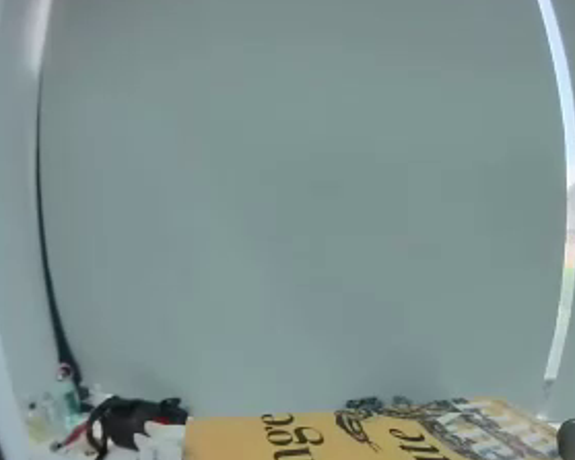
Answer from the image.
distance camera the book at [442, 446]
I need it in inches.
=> 4.3in
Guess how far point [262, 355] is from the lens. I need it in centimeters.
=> 83.7cm
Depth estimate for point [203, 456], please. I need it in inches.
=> 3.8in
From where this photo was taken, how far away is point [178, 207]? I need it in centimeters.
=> 93.2cm
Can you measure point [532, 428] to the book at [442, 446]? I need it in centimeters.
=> 6.1cm
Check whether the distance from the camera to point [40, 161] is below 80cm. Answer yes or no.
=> no
